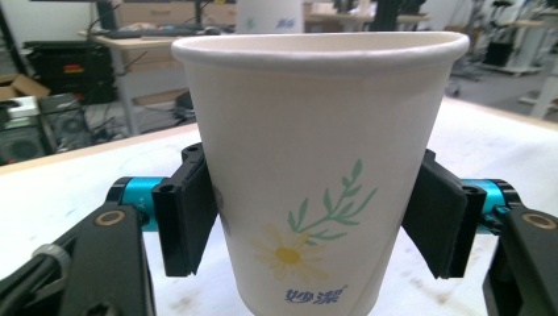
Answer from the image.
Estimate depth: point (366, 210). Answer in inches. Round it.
3
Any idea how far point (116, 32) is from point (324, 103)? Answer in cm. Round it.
160
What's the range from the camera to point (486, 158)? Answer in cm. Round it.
38
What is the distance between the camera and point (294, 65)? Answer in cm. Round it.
5
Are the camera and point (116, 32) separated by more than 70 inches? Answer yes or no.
no
